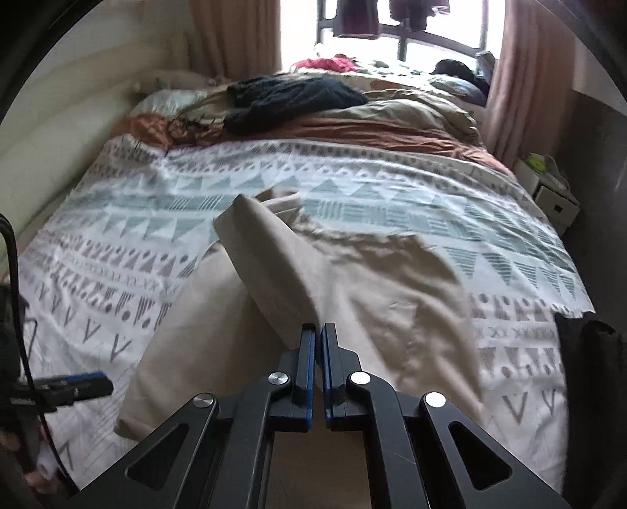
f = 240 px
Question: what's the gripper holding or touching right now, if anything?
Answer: The gripper is pinching a piece of beige fabric.

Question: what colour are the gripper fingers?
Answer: The gripper fingers are black.

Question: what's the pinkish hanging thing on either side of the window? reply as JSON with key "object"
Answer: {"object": "curtain"}

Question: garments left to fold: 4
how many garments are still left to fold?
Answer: There are 4 garments left to fold.

Question: Could you estimate how far the patterned bedspread at x=353, y=188 is from the camera in millimeters? Reply in plain English.
Answer: The depth is 480 millimeters.

